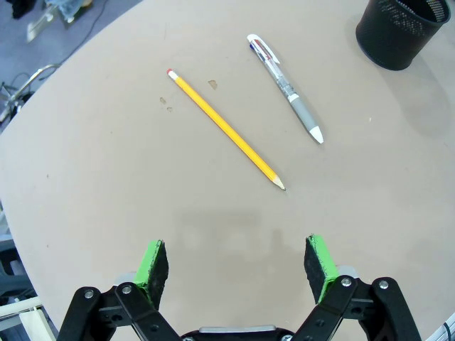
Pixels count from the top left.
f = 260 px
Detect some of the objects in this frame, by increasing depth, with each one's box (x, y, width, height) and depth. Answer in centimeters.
black mesh pen holder: [355, 0, 95, 70]; 18.7 cm
grey and white pen: [247, 34, 76, 110]; 25.6 cm

